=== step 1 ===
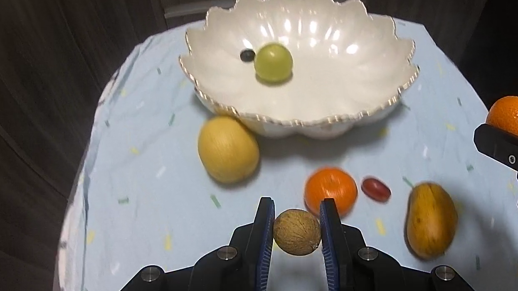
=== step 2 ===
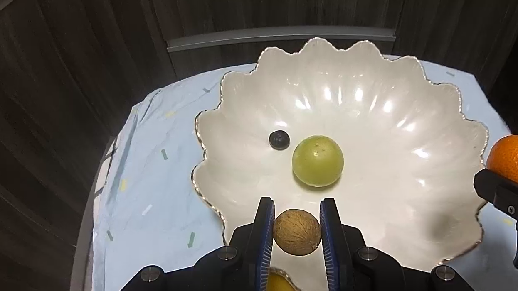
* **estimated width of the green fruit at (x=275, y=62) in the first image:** 4.7 centimetres.
